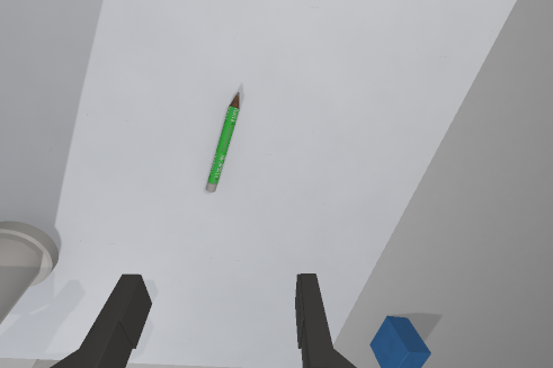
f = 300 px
Exercise: find the lateral displacement from the fingertips to the point at 347,293. Give it in cm. Roughly is fine. Answer in JSON. Count right as positive.
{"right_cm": 15}
How far does the TCP still need to travel forward to reach the level of the marker at 223,144, in cm? Roughly is fine. Answer in JSON.
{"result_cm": 23}
